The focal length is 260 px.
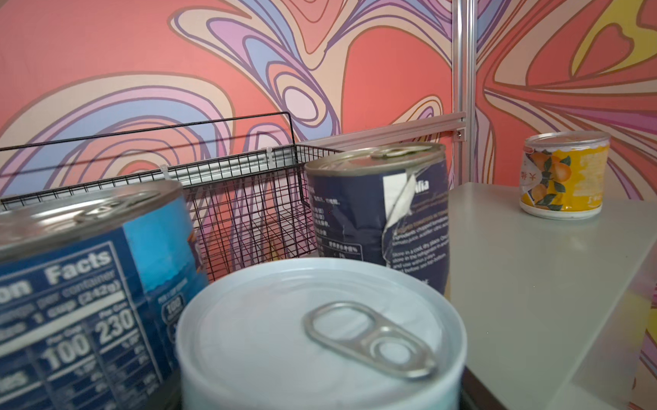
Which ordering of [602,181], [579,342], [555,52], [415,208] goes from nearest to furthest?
[415,208] < [579,342] < [602,181] < [555,52]

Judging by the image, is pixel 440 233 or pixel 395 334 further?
pixel 440 233

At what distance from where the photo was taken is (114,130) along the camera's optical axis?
31.7 cm

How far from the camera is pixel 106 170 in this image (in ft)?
1.049

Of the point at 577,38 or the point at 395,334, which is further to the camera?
the point at 577,38

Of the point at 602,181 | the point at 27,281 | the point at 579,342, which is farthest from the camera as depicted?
the point at 602,181

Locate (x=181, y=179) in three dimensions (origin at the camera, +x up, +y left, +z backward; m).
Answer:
(0.031, 0.186, -0.318)

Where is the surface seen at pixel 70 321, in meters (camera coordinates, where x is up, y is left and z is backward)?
(-0.029, 0.070, -0.067)

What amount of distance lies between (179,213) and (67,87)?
34.1 centimetres

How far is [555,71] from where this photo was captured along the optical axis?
440 mm

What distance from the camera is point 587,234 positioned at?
24.0 cm

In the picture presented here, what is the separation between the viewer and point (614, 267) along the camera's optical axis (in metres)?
0.195

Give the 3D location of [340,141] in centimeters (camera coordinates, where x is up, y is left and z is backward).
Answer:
(9.7, -2.0, -42.0)

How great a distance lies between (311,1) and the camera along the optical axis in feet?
1.341

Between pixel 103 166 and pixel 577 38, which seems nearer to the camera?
pixel 103 166

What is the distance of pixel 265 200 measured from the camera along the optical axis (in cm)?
42.5

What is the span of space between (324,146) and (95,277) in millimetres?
359

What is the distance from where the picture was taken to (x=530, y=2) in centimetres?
44.4

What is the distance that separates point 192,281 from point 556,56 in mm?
601

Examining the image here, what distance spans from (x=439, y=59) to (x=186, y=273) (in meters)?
0.616

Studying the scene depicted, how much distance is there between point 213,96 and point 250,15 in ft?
0.414

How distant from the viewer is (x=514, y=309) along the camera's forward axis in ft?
0.563

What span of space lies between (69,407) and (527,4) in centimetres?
67.4
